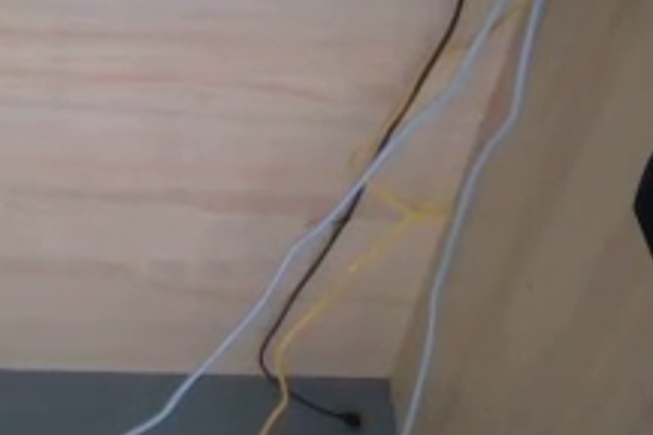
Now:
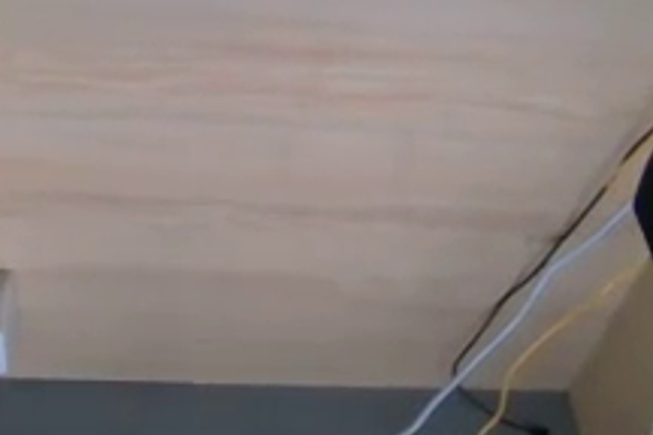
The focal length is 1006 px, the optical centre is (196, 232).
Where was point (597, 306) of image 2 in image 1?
[387, 289]
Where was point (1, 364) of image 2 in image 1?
out of view
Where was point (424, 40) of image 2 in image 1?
[149, 18]
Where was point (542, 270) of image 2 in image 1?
[330, 254]
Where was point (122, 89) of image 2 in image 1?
out of view
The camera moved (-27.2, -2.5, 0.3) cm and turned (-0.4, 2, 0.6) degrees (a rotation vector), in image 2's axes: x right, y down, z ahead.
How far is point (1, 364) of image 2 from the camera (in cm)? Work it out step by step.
Same point in image 1: out of view, so can't triangulate
Estimated depth ≈ 109.8 cm
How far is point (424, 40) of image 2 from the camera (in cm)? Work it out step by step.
Same point in image 1: (149, 18)
Lens distortion: small
With the camera's turn undone = (149, 18) rotated by (0.4, -2, -0.6) degrees = (111, 11)
Disparity in x = 111 - 424 = -313 px
Pixels from centre = 111 - 196 = -85 px
Depth = (focal length · move right - pixels from centre · move ahead) / disparity = (1006 · (-27.2) - (-85) · 0.3) / (-313) = (-27363.2 - (-25.5)) / (-313) = -27337.7 / (-313) = 87.3 cm
